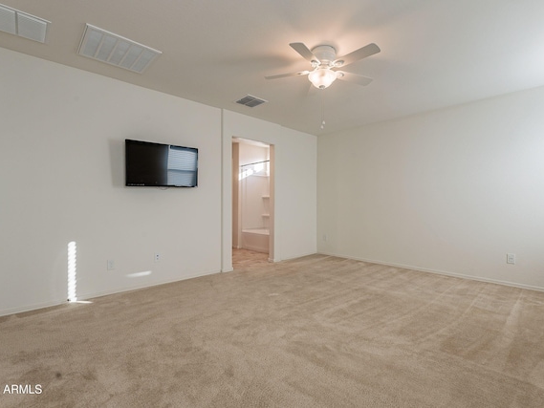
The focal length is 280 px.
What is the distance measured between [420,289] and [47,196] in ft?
14.9

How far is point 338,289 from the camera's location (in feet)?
11.8

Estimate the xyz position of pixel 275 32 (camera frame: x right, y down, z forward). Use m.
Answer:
(0.04, -1.52, 2.45)

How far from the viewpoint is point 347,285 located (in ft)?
12.3

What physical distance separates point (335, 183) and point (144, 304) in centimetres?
419

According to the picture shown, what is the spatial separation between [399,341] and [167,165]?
3.31 m

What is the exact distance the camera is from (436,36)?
246cm

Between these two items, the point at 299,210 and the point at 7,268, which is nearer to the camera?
the point at 7,268

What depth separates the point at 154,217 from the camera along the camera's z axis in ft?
12.4

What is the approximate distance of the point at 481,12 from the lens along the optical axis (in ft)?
7.00

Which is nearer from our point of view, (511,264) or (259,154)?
(511,264)

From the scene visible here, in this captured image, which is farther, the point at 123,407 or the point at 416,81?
the point at 416,81

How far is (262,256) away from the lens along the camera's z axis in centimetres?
582

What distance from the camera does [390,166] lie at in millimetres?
4966

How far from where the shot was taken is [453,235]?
4229 millimetres

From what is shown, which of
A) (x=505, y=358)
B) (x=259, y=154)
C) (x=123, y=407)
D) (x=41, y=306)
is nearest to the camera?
(x=123, y=407)

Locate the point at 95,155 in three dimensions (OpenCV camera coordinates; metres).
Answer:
(-2.08, -0.58, 3.31)

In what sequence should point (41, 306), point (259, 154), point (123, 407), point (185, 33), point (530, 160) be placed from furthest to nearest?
point (259, 154), point (530, 160), point (41, 306), point (185, 33), point (123, 407)

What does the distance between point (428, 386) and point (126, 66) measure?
394 cm

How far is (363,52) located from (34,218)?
3.58m

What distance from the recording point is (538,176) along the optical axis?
3538mm

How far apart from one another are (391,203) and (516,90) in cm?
231

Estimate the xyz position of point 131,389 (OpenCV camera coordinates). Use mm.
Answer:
(-830, 1098, 1656)
